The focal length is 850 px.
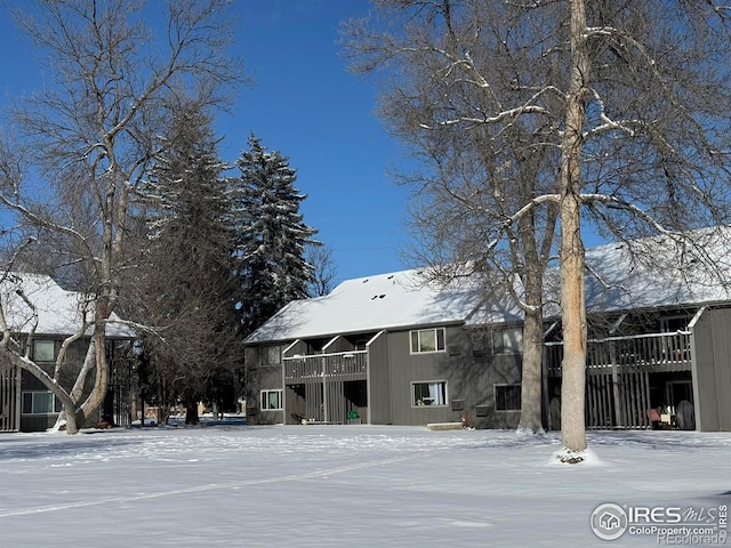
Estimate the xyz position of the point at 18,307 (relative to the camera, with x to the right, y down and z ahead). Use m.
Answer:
(-17.17, 1.67, 42.06)

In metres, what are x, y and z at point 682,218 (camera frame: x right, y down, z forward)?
(6.41, -1.12, 17.17)

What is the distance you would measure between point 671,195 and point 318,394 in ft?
94.2

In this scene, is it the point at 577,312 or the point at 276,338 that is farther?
the point at 276,338

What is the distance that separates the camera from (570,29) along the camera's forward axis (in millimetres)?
16984

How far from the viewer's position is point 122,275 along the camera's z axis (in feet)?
117

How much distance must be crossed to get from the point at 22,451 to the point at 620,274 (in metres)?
22.2

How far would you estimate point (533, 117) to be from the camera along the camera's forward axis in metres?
21.3

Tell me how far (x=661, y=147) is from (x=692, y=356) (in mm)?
15292

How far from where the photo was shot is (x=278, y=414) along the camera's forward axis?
4550 cm

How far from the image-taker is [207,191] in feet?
162

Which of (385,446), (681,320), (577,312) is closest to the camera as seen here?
(577,312)

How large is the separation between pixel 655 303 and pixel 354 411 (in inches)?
697

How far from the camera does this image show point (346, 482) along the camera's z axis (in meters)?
13.9

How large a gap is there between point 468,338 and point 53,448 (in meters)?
17.9

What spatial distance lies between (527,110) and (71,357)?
33.1 metres

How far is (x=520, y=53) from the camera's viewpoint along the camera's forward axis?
1933 cm

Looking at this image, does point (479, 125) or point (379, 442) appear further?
point (379, 442)

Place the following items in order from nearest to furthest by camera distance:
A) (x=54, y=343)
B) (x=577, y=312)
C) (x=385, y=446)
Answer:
1. (x=577, y=312)
2. (x=385, y=446)
3. (x=54, y=343)

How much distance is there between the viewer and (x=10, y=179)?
33.7 meters

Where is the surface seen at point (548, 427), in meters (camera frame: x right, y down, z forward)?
(6.94, 5.81, 32.12)

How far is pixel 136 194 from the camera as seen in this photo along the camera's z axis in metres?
36.2

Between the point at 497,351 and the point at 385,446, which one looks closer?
the point at 385,446
